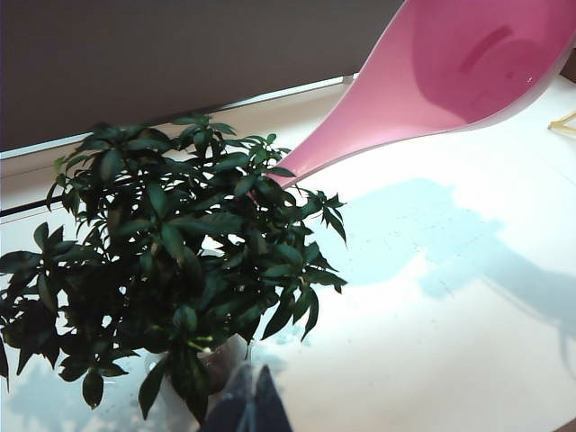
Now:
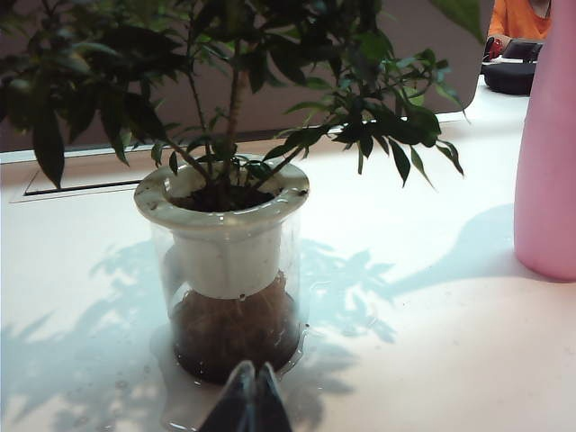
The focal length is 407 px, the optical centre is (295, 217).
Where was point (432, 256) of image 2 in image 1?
[342, 261]
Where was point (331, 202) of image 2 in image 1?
hidden
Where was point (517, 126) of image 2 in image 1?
hidden
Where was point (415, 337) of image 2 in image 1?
[324, 340]
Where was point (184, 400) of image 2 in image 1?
[177, 409]
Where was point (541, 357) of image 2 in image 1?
[400, 348]
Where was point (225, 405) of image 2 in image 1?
on the gripper
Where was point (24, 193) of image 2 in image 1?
out of view
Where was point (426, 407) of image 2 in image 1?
[327, 394]
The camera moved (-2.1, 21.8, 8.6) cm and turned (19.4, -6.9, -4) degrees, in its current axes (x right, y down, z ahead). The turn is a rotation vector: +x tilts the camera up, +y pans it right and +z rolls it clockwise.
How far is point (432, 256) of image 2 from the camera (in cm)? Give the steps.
Match in image 1: (342, 261)
Lens distortion: small
Corrected for the turn = (342, 261) rotated by (-19.4, 6.9, 4) degrees = (392, 420)
Parallax in y = 420 - 256 = 164 px
Pixels from centre = 420 - 217 = 203 px
Depth = (focal length · move down - pixels from centre · move ahead) / parallax = (407 · 21.8 - 203 · 8.6) / 164 = (8872.6 - 1745.8) / 164 = 7126.8 / 164 = 43.5 cm
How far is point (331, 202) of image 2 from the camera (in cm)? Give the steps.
Match in image 1: hidden, so can't triangulate
Depth by eye ≈ 54.3 cm
